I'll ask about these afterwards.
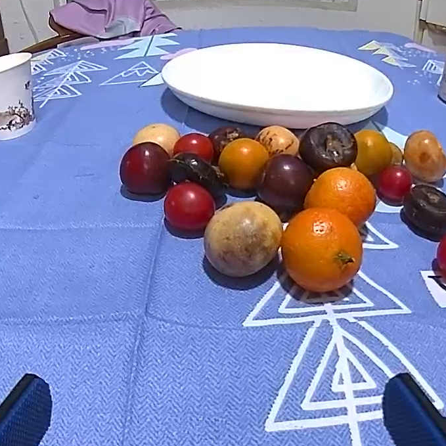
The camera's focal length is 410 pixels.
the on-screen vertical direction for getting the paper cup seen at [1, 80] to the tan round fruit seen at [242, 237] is down
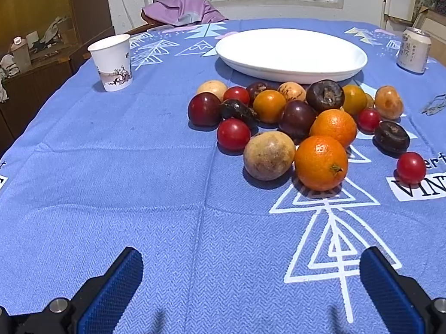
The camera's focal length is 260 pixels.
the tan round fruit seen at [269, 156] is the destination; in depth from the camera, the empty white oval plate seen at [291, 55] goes closer
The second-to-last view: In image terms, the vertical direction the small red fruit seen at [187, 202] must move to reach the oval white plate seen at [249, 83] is up.
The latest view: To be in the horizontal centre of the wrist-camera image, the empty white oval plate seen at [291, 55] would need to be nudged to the left.
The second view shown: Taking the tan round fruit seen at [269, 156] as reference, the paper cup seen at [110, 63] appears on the left side in the photo.
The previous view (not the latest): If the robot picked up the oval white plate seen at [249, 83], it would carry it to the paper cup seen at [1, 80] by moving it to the left in the frame.
